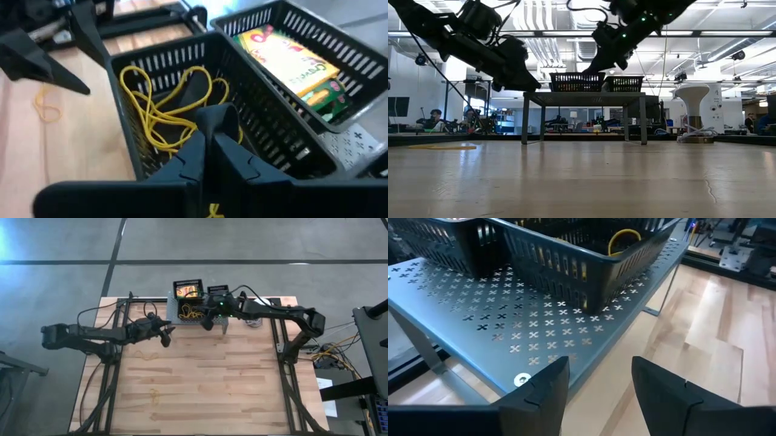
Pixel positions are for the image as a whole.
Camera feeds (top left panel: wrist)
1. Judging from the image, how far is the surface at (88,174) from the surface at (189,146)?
It's about 27.3 centimetres.
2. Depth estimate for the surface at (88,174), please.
Roughly 29.3 centimetres from the viewpoint.
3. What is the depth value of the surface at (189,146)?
Roughly 8.3 centimetres.
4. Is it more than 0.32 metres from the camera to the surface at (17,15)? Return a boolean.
false
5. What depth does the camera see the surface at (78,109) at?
It's 36.1 centimetres away.
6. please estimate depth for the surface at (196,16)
About 52.2 centimetres.
